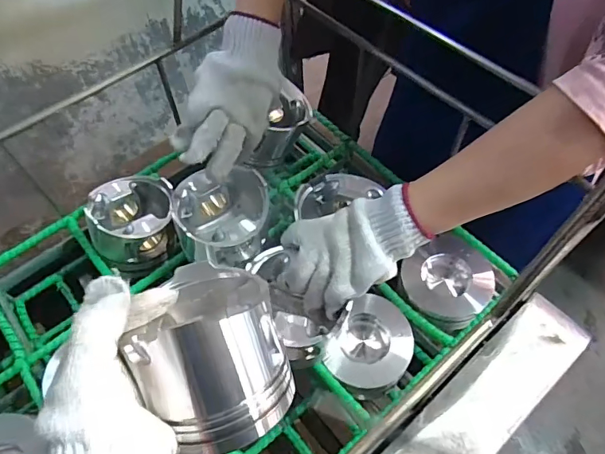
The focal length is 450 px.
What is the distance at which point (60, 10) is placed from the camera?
991mm

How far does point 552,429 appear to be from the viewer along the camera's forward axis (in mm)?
1191

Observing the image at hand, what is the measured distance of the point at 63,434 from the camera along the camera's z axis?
0.807 ft

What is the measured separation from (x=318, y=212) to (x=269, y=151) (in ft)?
0.38

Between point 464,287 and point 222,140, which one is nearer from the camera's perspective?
point 222,140

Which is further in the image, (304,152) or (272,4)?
(304,152)

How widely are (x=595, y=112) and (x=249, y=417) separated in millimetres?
335

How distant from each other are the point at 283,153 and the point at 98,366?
0.41 meters

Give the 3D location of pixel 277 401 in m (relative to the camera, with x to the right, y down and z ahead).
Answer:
(-0.019, 0.131, 0.341)

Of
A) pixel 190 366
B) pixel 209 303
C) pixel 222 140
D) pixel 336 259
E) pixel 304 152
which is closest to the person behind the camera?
pixel 190 366

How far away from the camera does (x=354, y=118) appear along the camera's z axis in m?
1.29

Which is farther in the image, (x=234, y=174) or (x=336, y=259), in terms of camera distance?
(x=234, y=174)

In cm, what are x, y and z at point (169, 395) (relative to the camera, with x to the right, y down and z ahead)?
(-8.9, 11.2, 30.1)

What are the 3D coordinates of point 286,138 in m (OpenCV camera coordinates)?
(-0.022, -0.117, 0.602)

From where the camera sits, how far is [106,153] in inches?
51.53

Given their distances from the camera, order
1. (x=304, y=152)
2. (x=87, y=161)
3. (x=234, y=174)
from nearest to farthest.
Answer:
(x=234, y=174), (x=304, y=152), (x=87, y=161)

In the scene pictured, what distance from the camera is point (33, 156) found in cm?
112.9

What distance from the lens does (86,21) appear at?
104.3cm

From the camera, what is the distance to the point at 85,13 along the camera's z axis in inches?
40.69

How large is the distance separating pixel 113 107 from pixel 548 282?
134.9 cm

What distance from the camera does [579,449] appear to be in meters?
1.18

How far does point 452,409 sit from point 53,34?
108.7cm

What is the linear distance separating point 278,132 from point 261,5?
0.15 meters
